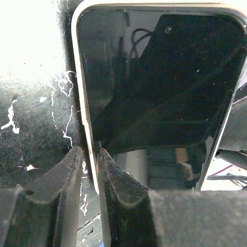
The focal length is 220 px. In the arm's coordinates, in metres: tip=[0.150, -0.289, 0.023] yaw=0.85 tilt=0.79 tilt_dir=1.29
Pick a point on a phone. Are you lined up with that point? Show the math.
Phone: at (161, 77)
Spot straight below the gripper: (80, 146)
Gap right in the picture ~ 0.025 m
Gap up in the picture ~ 0.054 m
Picture right, in the arm's axes = (cos(yaw), sin(yaw)) = (cos(0.85), sin(0.85)) = (0.660, 0.751)
Picture up, in the arm's axes = (-sin(yaw), cos(yaw)) = (-0.751, 0.660)
Move = gap right * picture right + gap up * picture up = 0.025 * (0.660, 0.751) + 0.054 * (-0.751, 0.660) = (-0.024, 0.054) m
Goal = tip + move = (0.150, -0.289) + (-0.024, 0.054) = (0.126, -0.235) m
Length of the move = sqrt((-0.024)**2 + 0.054**2) = 0.059 m
Lined up (within 0.02 m)? 0.059 >= 0.02, so no
